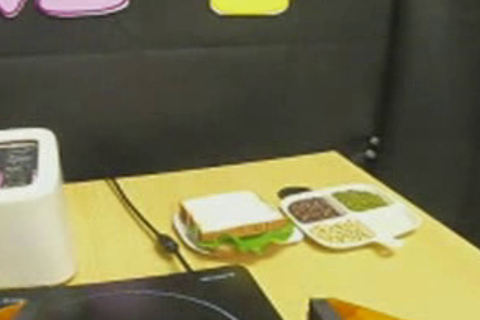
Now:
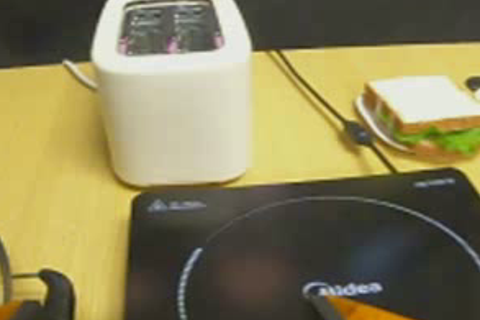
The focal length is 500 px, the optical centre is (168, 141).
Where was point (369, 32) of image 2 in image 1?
[194, 155]
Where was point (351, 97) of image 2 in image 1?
[170, 213]
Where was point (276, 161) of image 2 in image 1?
[99, 267]
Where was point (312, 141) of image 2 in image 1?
[130, 250]
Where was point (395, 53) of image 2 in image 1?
[219, 172]
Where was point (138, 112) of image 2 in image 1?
out of view
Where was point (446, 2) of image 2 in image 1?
[277, 116]
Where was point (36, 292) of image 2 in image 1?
out of view
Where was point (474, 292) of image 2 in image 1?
out of view
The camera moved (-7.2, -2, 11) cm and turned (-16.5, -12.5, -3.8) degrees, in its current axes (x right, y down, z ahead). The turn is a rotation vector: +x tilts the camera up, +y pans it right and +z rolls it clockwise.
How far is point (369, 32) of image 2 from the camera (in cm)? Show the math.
In image 1: (194, 155)
Lens distortion: too large to triangulate
Depth by eye: about 83.3 cm
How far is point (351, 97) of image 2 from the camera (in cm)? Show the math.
In image 1: (170, 213)
Lens distortion: too large to triangulate
Depth by eye: about 57.9 cm
